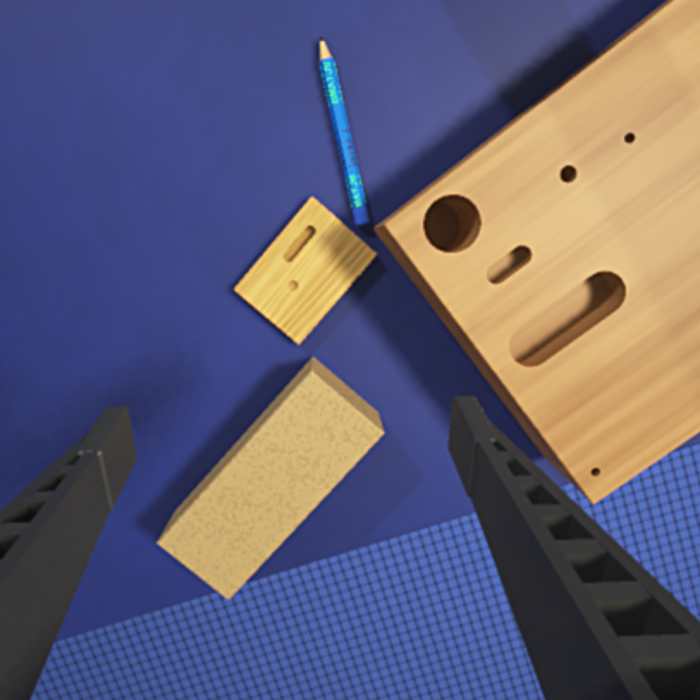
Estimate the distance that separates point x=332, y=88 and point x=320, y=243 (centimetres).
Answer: 7.3
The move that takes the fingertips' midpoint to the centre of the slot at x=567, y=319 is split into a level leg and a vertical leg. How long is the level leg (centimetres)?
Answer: 10.9
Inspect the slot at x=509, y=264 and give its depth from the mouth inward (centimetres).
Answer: 0.9
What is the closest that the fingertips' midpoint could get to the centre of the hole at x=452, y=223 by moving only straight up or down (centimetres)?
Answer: 7.8
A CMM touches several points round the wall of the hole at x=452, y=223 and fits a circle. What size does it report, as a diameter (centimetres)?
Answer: 2.4
